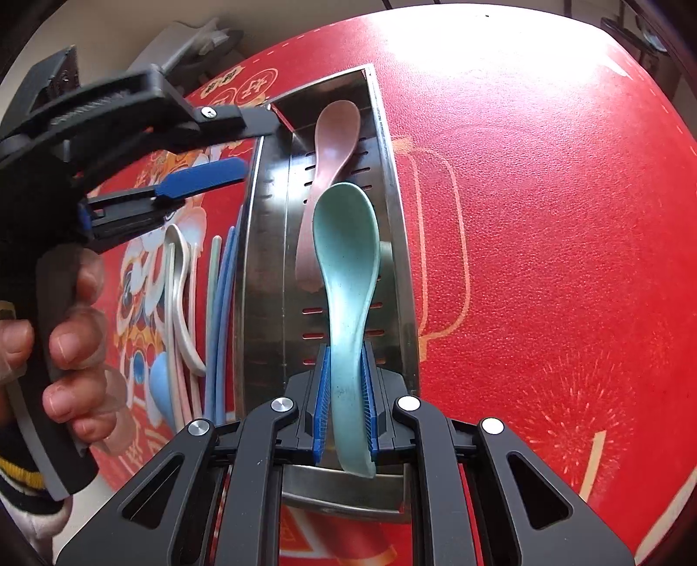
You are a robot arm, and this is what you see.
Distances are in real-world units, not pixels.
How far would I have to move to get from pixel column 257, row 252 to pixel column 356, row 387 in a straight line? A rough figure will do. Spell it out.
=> Ten centimetres.
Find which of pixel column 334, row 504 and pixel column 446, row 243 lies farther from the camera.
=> Pixel column 446, row 243.
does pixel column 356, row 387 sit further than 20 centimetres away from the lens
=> No.
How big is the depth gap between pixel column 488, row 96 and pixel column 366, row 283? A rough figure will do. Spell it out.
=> Three centimetres.
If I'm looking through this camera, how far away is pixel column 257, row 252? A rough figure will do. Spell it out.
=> Sixteen centimetres.
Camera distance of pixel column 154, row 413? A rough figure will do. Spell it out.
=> Twenty-one centimetres.
